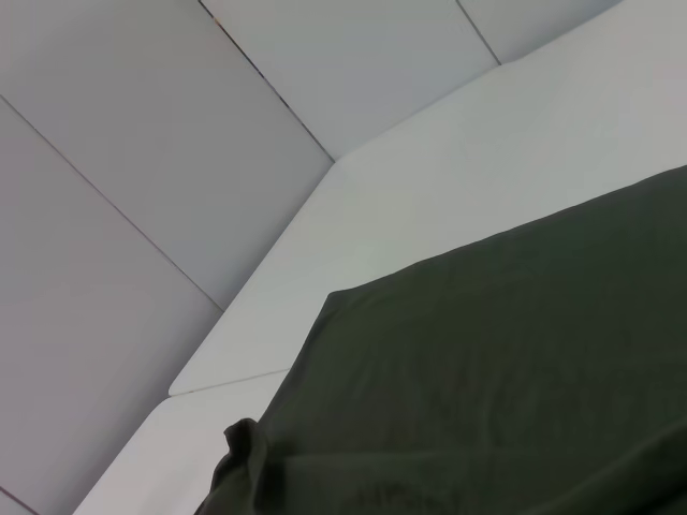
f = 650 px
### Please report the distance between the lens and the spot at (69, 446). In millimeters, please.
Roughly 913 mm.

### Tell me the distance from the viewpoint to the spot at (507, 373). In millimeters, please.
I'd say 450 mm.

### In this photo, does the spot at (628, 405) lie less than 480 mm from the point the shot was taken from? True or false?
True

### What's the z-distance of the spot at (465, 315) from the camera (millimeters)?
543 mm or so.

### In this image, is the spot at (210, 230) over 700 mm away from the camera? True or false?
True

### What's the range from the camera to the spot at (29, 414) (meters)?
That's 0.891 m.

